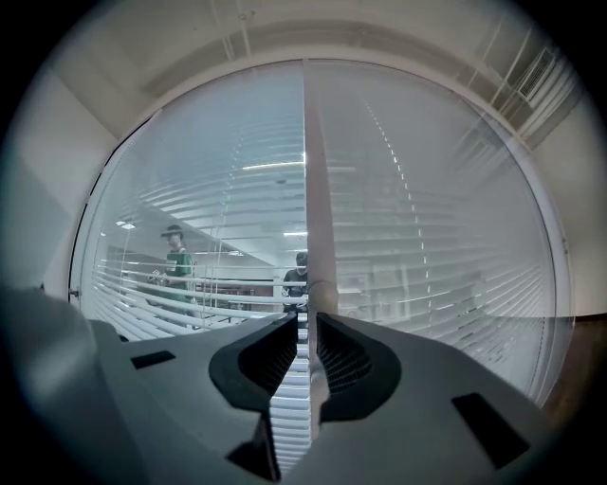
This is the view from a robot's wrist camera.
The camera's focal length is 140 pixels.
Would you say the spot at pixel column 261, row 129 or the spot at pixel column 320, row 260 is farther from the camera?
A) the spot at pixel column 261, row 129
B) the spot at pixel column 320, row 260
-> A
Would you say the spot at pixel column 313, row 170 or the spot at pixel column 352, row 331 is farther from the camera?
A) the spot at pixel column 352, row 331
B) the spot at pixel column 313, row 170
-> B
Depth estimate for the spot at pixel column 422, row 165, please.
A) 20 cm
B) 10 cm
-> A
